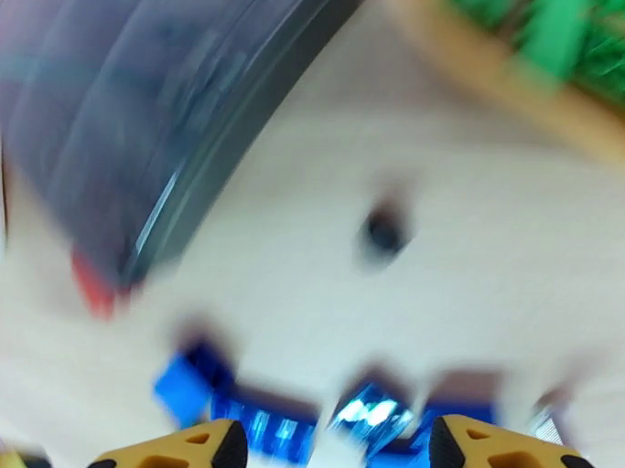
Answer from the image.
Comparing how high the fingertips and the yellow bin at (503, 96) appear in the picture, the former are lower.
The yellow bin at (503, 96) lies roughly 162 mm from the fingertips.
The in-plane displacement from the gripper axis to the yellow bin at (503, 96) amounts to 80 mm right and 75 mm up.
